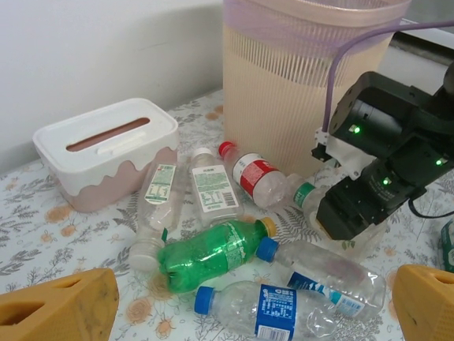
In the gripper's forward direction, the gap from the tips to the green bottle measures 0.23 m.
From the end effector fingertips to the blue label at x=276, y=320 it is 0.27 m.
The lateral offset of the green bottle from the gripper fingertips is 0.04 m left.
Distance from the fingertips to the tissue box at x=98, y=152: 0.41 m.
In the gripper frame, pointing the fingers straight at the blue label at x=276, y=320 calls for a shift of 0.03 m right and 0.22 m down.
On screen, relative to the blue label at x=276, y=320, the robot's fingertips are higher.
